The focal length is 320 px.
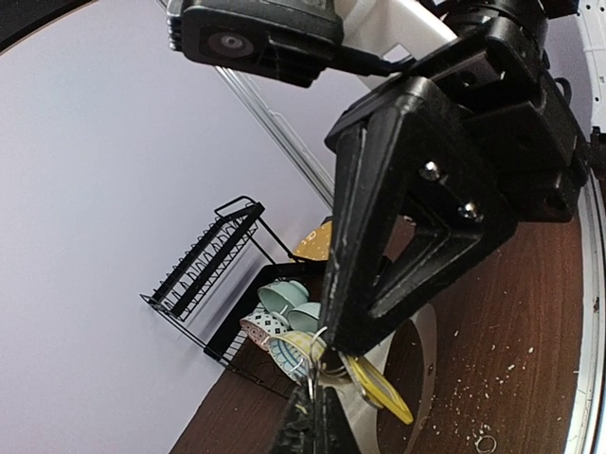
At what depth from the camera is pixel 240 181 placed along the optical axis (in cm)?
81.2

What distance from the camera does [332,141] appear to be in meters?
0.134

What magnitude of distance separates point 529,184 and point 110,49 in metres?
0.882

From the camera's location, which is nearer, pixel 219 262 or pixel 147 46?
pixel 219 262

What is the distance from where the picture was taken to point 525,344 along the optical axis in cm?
32.5

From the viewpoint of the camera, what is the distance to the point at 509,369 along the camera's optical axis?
0.317 metres

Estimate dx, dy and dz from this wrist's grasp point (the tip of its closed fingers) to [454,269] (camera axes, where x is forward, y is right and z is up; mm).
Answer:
(8, 48, 41)

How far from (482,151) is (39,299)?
725mm

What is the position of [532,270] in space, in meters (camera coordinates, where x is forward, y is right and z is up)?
(0.392, 0.326, -0.052)

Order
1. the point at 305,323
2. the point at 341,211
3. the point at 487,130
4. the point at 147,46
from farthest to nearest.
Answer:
the point at 147,46, the point at 305,323, the point at 341,211, the point at 487,130

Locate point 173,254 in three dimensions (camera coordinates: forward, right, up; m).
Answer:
(0.672, -0.312, -0.042)

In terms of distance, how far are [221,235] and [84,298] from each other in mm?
348

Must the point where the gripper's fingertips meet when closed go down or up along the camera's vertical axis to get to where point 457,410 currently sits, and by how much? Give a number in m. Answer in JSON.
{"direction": "down", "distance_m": 0.162}

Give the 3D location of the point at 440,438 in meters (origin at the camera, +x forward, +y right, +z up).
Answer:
(0.309, 0.155, -0.244)

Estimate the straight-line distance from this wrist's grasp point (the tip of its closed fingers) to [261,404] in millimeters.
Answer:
532

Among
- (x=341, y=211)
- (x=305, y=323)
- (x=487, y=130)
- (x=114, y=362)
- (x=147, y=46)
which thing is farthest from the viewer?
(x=147, y=46)

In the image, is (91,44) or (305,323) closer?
(305,323)

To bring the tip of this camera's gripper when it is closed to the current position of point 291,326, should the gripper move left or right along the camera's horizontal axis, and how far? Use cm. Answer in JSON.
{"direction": "left", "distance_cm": 4.1}

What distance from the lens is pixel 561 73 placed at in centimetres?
38.8

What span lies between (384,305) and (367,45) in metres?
0.089

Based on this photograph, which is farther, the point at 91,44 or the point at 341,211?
the point at 91,44

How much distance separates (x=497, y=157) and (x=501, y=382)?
0.347 metres

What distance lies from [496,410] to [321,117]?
0.743m

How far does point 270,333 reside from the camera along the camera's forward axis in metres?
0.534

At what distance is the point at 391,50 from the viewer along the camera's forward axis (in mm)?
99

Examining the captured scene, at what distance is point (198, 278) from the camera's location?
49.8 cm

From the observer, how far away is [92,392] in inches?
19.79
